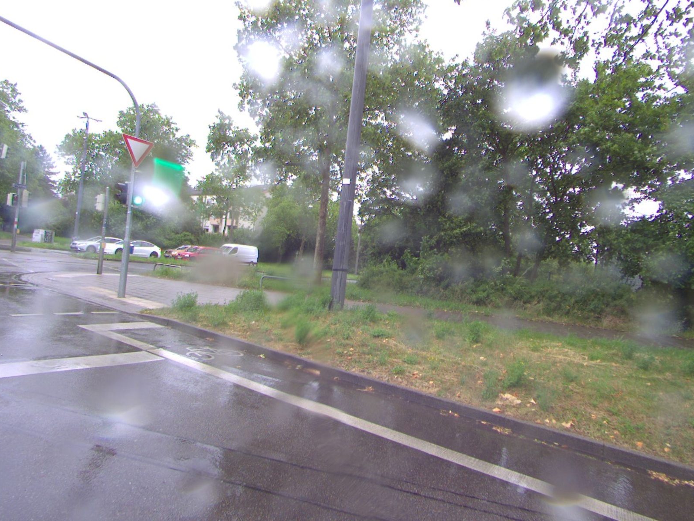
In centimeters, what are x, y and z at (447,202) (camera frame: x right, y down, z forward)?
(442, -243, 1870)

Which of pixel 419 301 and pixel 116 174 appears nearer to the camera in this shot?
pixel 419 301

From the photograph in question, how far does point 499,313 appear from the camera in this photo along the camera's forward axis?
13.7 m

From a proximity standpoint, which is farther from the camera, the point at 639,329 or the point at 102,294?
the point at 639,329

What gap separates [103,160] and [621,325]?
43872mm

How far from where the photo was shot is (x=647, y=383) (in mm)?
5917

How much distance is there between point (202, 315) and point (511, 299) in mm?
10320

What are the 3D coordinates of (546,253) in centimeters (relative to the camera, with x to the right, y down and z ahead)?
(809, -27, 1711)

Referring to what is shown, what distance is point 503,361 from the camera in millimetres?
6779

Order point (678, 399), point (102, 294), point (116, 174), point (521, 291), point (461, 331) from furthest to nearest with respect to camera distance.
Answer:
point (116, 174) > point (521, 291) > point (102, 294) > point (461, 331) > point (678, 399)

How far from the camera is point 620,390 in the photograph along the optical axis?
5.70m

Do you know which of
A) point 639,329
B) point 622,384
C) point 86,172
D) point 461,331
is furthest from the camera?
point 86,172

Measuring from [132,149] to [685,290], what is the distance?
16364mm

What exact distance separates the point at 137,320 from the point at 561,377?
25.4ft

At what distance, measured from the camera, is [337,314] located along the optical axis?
962 centimetres

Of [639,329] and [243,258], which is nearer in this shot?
[639,329]

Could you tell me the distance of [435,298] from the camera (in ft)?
55.5

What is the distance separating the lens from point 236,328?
810 centimetres

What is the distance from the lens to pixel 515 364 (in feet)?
19.1

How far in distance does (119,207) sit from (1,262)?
47585mm

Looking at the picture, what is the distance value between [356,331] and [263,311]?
2457mm

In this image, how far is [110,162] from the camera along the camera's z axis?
1691 inches

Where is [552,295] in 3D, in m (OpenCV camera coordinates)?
(6.79, 1.10, 13.95)
